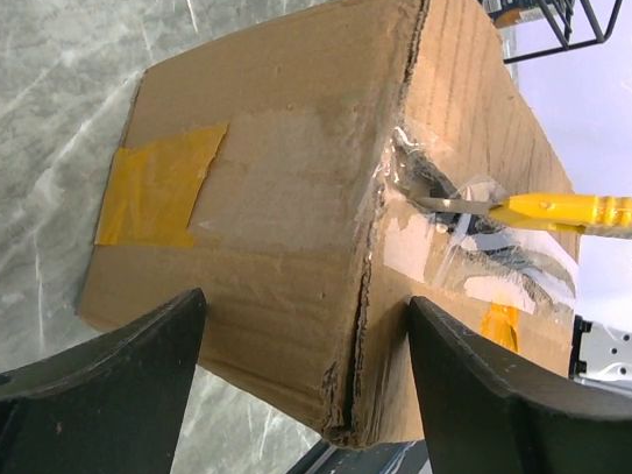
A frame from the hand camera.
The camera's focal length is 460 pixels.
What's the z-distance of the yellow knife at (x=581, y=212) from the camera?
0.12 meters
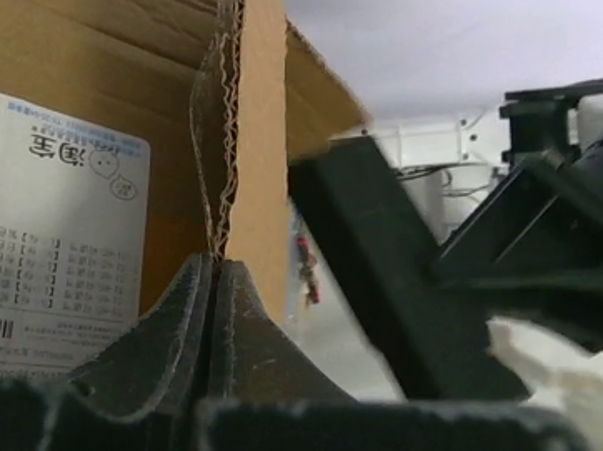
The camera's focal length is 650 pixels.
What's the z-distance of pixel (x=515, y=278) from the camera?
0.32 meters
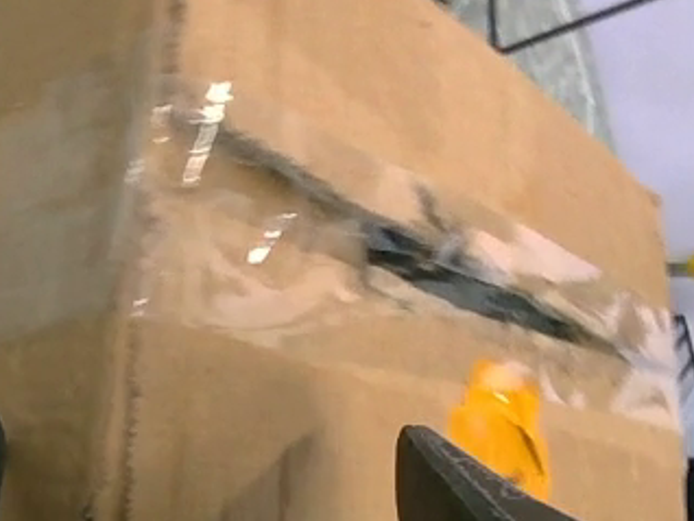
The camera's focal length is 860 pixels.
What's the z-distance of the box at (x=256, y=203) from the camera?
0.16 meters
